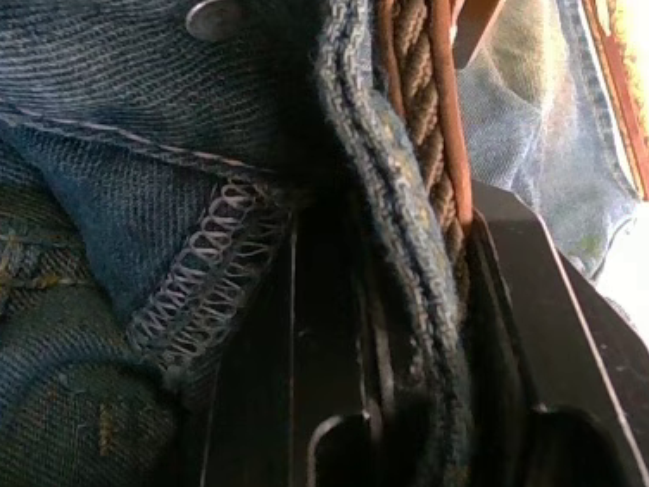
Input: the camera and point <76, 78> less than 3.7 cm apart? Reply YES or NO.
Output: NO
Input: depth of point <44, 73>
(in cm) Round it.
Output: around 7 cm
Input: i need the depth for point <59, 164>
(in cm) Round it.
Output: around 9 cm
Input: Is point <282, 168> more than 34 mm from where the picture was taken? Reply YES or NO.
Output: YES
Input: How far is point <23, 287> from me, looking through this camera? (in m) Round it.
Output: around 0.09 m
